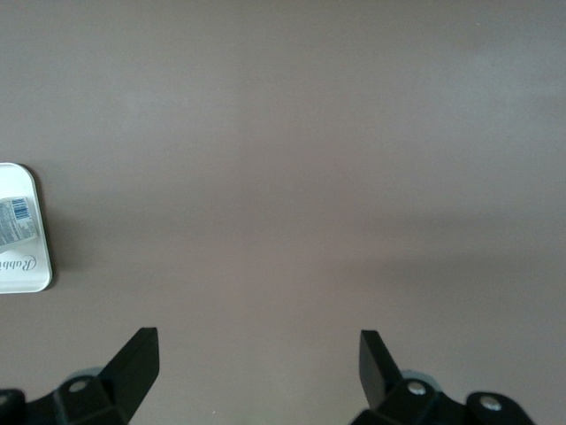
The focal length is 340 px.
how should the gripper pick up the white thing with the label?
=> move left, then grip it by its edges
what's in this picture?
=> a plain grayish-beige surface with a white rounded object bearing a barcode label cut off at the left edge, and two black gripper fingers at the bottom.
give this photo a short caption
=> robot gripper over a mostly empty surface
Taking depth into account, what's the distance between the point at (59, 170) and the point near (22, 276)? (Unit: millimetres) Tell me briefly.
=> I get 196 millimeters.
